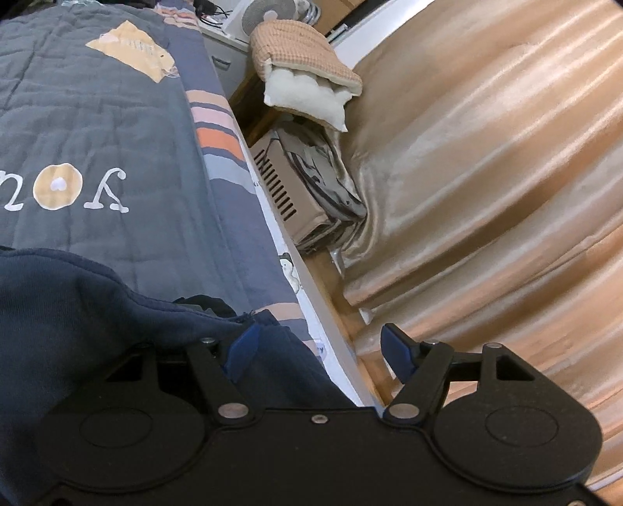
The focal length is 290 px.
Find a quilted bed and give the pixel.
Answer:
(117, 164)

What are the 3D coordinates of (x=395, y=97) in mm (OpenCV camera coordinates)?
(276, -570, 906)

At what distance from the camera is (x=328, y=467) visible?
0.143ft

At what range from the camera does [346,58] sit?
1058 mm

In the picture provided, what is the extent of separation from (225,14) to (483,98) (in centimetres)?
107.6

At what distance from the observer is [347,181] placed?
103.7cm

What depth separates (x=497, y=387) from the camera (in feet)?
0.20

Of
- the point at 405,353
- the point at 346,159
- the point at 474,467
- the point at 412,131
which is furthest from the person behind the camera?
the point at 346,159

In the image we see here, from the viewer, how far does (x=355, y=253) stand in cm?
102.9

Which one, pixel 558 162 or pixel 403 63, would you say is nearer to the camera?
pixel 558 162

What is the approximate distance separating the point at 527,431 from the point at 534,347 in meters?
0.89

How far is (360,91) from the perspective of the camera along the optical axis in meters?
1.00

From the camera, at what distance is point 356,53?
1.02 meters

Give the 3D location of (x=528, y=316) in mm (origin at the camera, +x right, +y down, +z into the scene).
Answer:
(620, 179, 682)

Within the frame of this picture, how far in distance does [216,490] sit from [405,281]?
0.91 metres

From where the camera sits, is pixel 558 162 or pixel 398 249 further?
pixel 398 249

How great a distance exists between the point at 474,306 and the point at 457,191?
35.1 cm

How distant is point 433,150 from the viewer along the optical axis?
2.754 feet
